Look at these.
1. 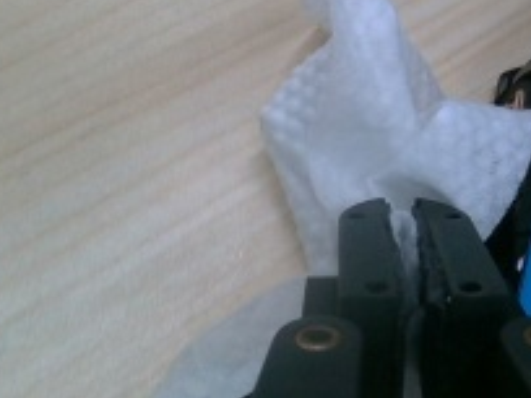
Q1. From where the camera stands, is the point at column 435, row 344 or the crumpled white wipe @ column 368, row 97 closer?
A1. the point at column 435, row 344

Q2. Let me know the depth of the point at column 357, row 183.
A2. 0.099 m

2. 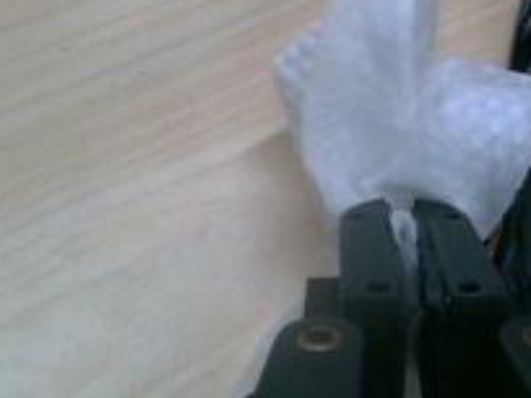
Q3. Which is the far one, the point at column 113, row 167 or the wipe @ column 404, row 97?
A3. the point at column 113, row 167

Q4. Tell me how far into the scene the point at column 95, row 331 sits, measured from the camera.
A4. 0.115 m

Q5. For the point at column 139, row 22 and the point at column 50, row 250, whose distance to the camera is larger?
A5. the point at column 139, row 22

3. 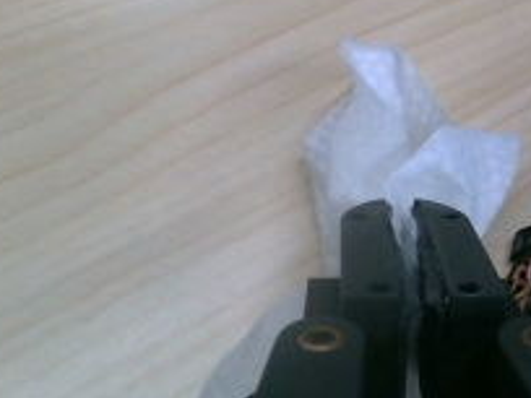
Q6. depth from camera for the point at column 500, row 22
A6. 0.185 m

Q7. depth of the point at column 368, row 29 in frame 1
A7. 0.098 m

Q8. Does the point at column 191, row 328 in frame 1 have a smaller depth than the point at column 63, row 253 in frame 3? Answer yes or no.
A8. yes

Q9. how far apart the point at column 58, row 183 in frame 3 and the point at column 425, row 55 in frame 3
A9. 0.112 m

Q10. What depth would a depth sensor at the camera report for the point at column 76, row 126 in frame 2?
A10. 0.129 m

